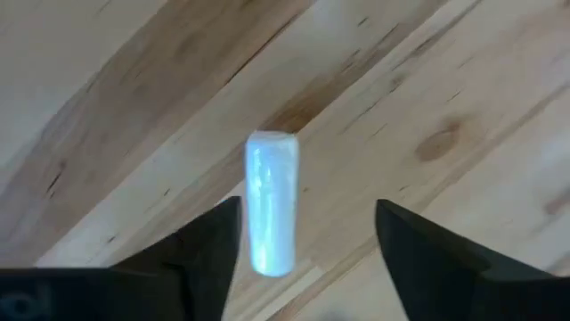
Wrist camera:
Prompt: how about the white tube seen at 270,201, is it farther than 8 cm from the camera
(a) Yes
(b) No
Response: (a) Yes

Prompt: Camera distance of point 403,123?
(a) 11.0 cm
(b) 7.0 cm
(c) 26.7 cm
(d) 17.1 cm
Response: (d) 17.1 cm

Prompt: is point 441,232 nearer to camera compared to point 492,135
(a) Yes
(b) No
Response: (a) Yes

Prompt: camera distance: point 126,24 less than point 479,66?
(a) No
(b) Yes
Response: (b) Yes

